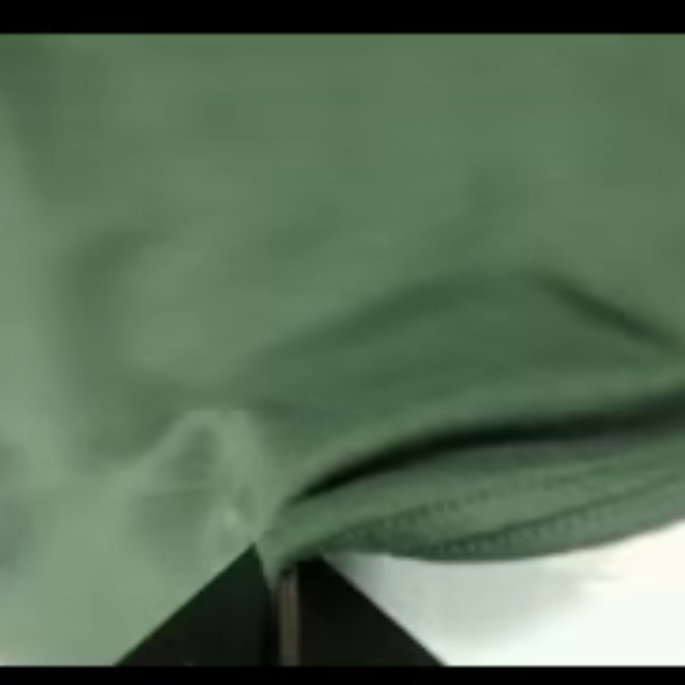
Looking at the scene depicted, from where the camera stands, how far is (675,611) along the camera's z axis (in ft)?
0.587

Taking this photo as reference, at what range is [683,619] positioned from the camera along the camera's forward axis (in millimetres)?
179

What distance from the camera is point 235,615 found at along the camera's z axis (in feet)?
0.479

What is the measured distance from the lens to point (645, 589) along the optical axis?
18.1cm
